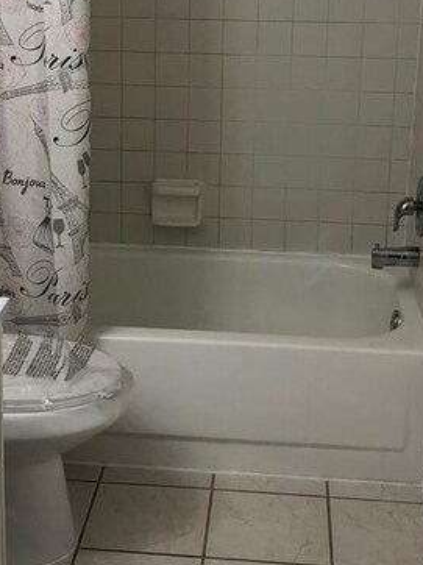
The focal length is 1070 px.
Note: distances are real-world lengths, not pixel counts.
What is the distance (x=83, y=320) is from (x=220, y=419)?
1.56 feet

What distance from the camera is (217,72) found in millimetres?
3505

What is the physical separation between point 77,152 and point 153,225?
1.01 m

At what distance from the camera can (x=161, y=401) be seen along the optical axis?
119 inches

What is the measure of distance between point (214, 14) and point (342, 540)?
1.66 m

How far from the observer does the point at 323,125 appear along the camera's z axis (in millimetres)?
3547

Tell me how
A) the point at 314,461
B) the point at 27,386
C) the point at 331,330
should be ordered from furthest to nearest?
the point at 331,330 → the point at 314,461 → the point at 27,386

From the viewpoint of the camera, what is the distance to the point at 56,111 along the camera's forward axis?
265cm

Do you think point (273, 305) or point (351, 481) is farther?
point (273, 305)

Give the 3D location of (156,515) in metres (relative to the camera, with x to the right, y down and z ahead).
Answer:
(-0.15, 0.60, 2.91)

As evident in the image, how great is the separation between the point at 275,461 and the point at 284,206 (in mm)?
938

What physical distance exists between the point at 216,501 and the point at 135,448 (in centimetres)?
28

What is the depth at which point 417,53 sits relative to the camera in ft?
11.3

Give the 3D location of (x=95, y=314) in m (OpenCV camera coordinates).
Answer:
(-0.39, 0.10, 3.64)

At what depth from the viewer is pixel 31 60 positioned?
2628mm

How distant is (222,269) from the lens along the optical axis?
12.0 ft

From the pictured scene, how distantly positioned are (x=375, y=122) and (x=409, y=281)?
550 mm

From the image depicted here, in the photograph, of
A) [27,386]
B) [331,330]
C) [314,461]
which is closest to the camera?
[27,386]

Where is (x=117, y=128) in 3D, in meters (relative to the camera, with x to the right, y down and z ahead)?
(-0.32, -0.52, 3.61)

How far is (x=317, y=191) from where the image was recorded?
143 inches

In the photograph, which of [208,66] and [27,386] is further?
[208,66]

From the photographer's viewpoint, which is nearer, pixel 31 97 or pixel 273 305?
pixel 31 97

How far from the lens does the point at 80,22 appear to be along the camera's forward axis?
256 centimetres
